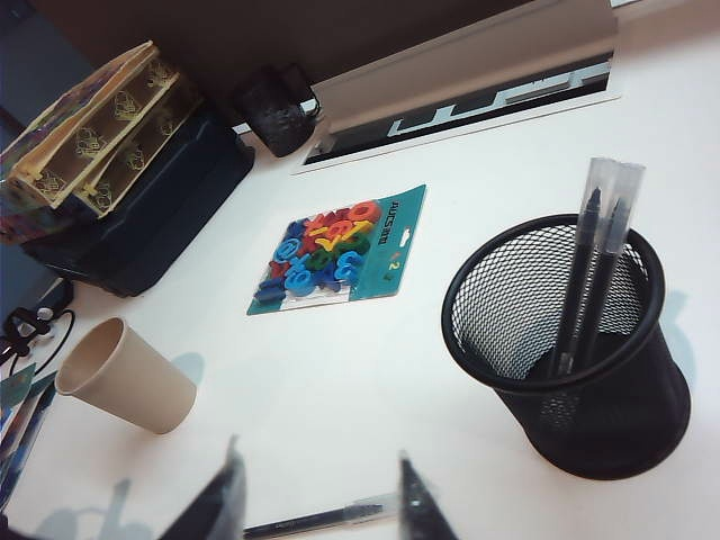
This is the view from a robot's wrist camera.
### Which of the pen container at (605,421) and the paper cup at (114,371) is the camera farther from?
paper cup

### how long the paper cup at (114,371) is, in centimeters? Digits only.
11.0

